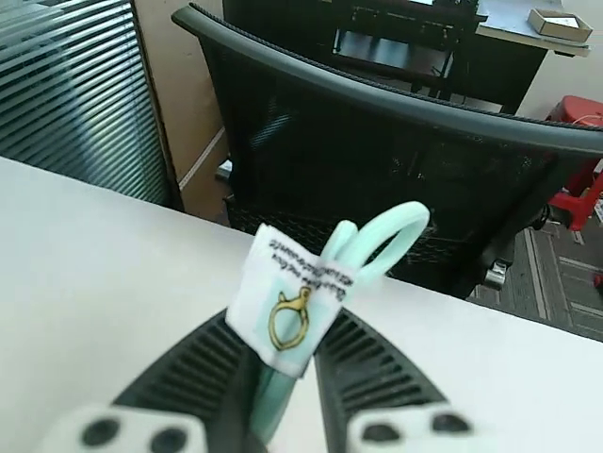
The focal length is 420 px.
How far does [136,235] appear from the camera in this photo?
475 mm

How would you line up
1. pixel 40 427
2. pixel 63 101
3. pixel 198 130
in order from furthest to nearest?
pixel 198 130 → pixel 63 101 → pixel 40 427

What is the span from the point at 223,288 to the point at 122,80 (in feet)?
2.728

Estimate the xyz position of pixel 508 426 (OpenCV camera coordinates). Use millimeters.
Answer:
(170, 171, 367)

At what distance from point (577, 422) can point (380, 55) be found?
40.30 inches

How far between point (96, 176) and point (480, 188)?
929 mm

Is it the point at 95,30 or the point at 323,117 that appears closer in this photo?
the point at 323,117

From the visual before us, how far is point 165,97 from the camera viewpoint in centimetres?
110.0

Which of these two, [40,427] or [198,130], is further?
[198,130]

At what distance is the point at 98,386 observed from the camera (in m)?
0.349

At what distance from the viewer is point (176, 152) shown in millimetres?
1205

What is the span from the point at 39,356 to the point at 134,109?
889 millimetres

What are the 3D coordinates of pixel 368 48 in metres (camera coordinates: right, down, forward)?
(0.162, -0.500, 1.195)

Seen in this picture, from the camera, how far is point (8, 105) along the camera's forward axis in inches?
31.91

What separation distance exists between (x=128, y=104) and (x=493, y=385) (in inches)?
41.11

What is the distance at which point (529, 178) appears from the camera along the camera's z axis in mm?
456

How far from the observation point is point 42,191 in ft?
1.666

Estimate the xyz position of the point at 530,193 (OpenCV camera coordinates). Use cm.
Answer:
(24.5, -3.7, 47.5)

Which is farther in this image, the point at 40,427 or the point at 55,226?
the point at 55,226

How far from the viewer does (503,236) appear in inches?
22.11

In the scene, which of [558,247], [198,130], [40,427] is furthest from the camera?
[558,247]

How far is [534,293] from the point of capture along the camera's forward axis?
1500 millimetres

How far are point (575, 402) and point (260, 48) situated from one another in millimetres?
454
